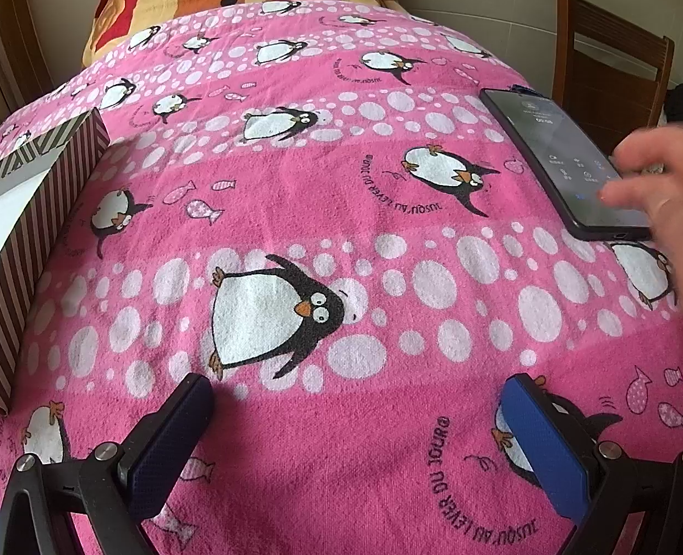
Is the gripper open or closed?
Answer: It is open.
Pick the nearer of the black phone at pixel <564, 161> and the wooden chair at pixel <603, 94>.
Answer: The black phone.
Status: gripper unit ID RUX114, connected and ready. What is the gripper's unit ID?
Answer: The gripper's unit ID is RUX114.
The surface at <417, 455> is how far from the camera?
Answer: 9.2 cm.
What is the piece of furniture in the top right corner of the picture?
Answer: A wooden chair.
Measure how far the black phone at pixel <564, 161> and the wooden chair at pixel <603, 94> are from each other.
Answer: 72.0 cm.
Range to the surface at <449, 186>?
Answer: 16.4 cm.
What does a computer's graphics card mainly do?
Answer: It processes and produces the images shown on the screen.
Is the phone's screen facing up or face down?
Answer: Facing up.
